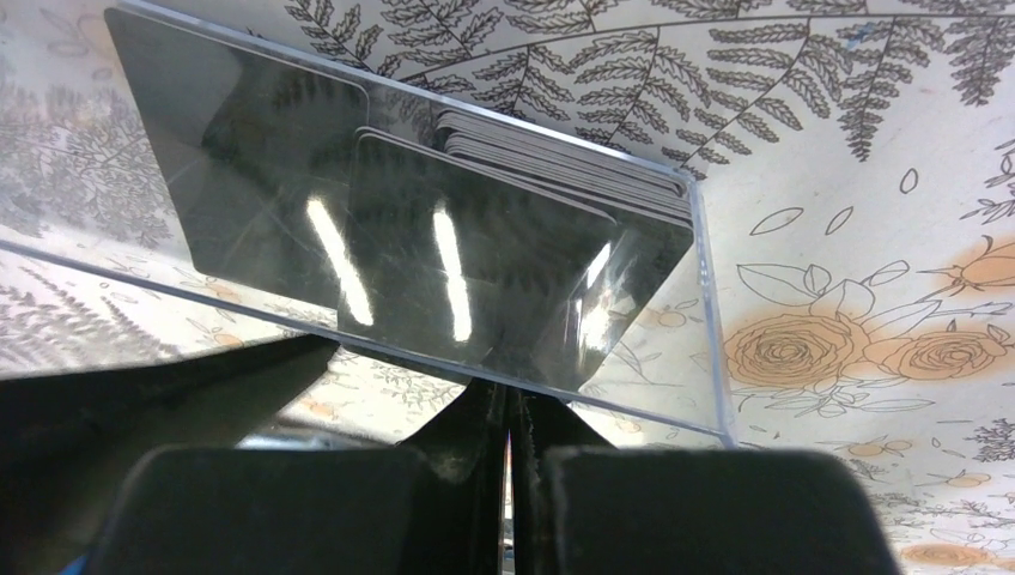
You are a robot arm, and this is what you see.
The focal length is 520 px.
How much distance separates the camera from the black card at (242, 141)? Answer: Around 0.126 m.
